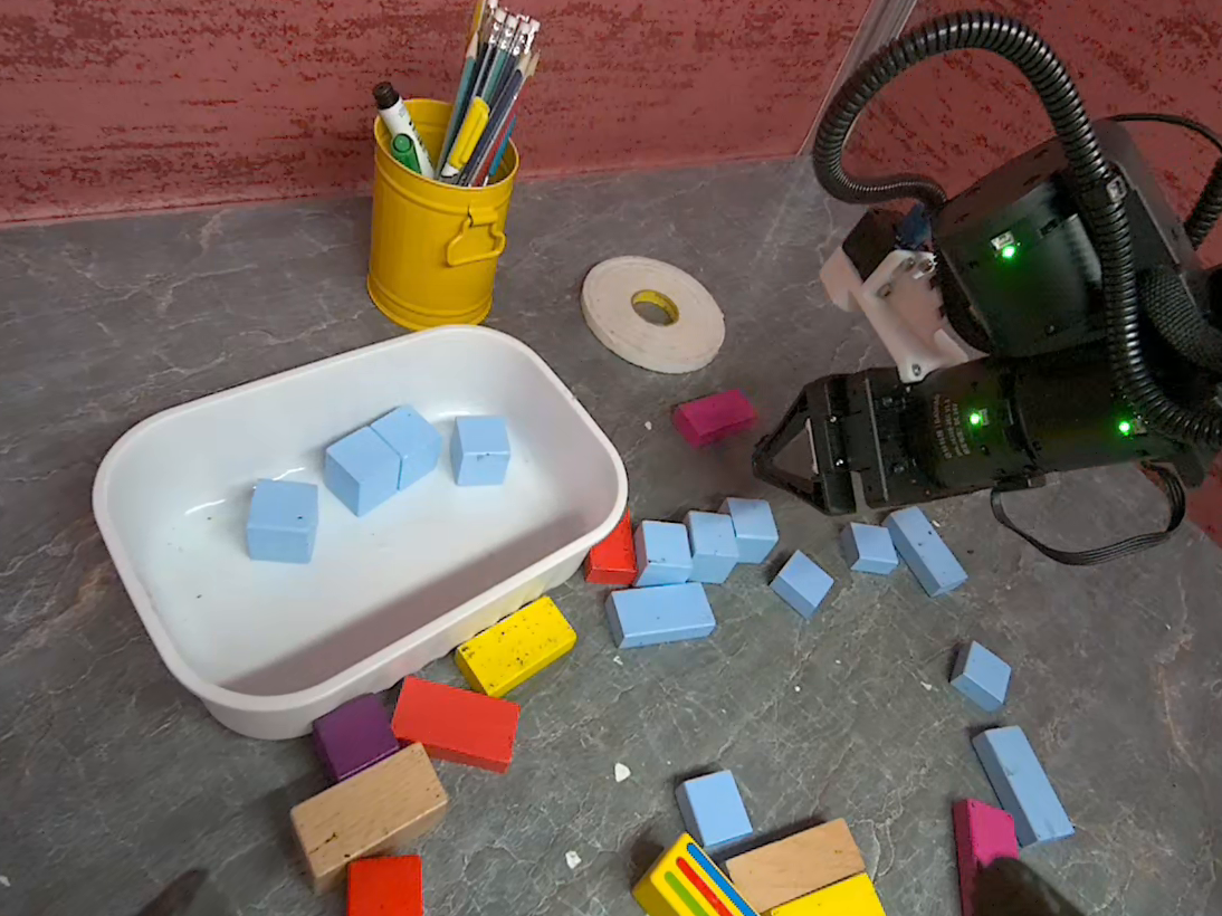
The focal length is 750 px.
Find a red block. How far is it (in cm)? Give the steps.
Pixel: (465, 727)
Edges: (394, 710), (513, 739)
Size in pixels = sqrt((513 - 394)^2 + (739 - 710)^2) = 122 px
Physical size: about 6.0 cm
Depth = focal length * physical size / size in pixels = 750 * 6.0 / 122 = 36.9 cm
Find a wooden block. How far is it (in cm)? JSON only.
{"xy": [375, 811], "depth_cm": 32.3}
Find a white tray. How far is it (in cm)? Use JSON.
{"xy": [278, 639], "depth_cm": 38.2}
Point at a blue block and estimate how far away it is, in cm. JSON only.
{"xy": [1015, 774], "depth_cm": 44.1}
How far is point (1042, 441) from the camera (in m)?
0.321
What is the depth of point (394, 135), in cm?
48.3
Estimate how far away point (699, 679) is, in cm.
43.9
